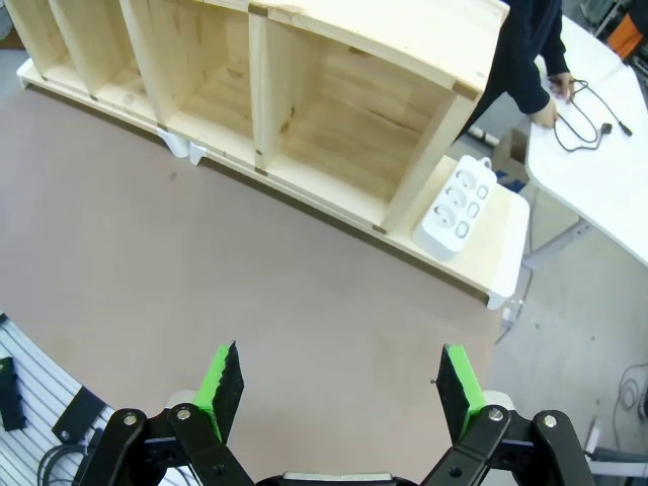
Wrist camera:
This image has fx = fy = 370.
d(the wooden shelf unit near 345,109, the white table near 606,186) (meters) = 0.726
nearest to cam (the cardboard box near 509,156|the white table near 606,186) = white table
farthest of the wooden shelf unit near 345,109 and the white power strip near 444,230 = wooden shelf unit
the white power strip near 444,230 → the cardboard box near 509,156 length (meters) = 1.405
